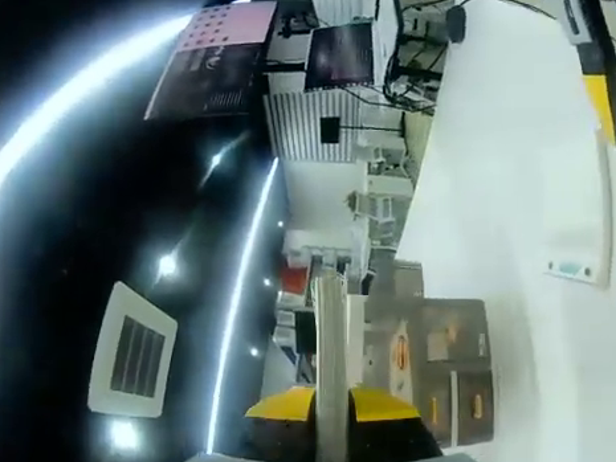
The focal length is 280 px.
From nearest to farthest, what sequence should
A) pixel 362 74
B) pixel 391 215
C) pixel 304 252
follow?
pixel 362 74 < pixel 391 215 < pixel 304 252

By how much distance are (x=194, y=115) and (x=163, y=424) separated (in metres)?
3.01

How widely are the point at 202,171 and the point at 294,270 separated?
10.750ft

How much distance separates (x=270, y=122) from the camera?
16.390ft

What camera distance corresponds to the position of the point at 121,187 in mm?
1999

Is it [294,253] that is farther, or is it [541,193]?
[294,253]

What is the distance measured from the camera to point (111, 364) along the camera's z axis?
1394 millimetres

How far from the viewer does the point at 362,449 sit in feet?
0.19

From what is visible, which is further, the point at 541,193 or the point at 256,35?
the point at 256,35

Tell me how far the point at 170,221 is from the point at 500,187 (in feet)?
9.66

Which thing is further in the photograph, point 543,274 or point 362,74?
point 362,74

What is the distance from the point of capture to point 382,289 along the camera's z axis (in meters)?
0.29

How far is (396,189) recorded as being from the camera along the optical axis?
388.7cm

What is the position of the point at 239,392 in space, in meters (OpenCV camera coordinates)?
(-1.230, 2.699, 4.089)

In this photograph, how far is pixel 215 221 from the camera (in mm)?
3622

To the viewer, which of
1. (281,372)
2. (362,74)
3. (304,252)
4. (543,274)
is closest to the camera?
(543,274)

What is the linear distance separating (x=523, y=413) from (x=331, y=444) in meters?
0.32

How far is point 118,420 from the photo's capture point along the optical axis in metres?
1.40

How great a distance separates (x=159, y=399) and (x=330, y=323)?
2.55 meters

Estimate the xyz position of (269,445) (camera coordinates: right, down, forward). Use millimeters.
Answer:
(-12, 59, 60)

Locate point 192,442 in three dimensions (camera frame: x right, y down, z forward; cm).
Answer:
(-152.0, 256.4, 252.4)

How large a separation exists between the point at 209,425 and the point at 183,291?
69.83 inches

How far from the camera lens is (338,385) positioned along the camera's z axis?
8.0 cm
